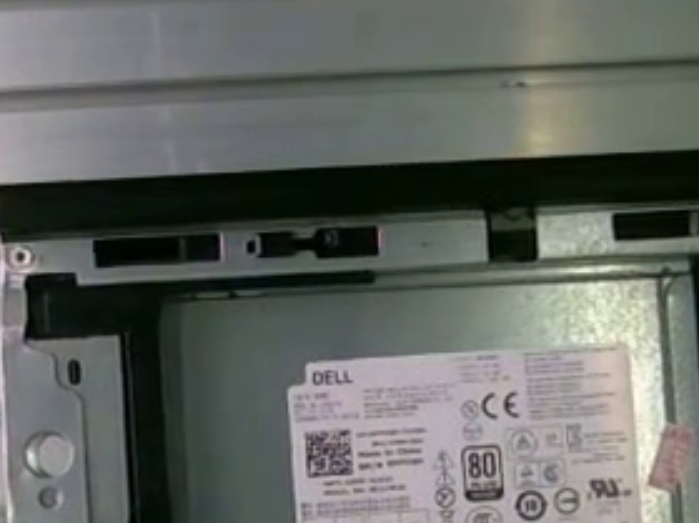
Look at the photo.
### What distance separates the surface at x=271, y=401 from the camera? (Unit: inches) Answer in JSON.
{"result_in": 8.6}

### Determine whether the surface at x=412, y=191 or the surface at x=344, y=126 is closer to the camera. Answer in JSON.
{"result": "surface at x=412, y=191"}

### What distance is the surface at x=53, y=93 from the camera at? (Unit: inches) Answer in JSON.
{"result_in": 14.8}

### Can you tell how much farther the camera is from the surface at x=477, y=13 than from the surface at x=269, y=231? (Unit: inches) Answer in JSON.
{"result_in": 7.8}

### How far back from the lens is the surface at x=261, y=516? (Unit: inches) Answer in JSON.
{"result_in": 8.5}

